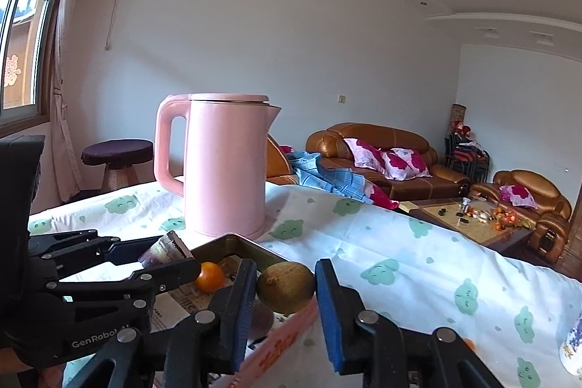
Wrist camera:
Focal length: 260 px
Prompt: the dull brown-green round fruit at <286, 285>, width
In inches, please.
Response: About 1.0 inches

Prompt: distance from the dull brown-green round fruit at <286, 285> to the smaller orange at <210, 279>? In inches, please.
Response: About 7.8 inches

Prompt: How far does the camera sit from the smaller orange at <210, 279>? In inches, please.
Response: About 11.0 inches

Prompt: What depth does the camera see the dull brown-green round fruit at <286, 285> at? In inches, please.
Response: About 4.3 inches

